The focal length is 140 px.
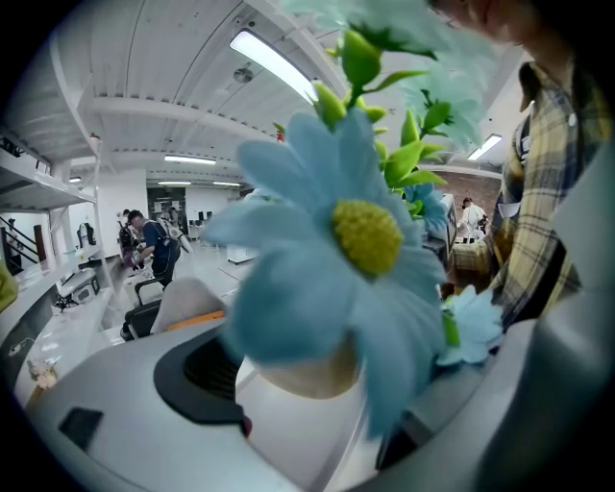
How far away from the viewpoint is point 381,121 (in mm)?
2134

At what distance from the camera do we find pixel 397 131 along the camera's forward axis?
2307 millimetres
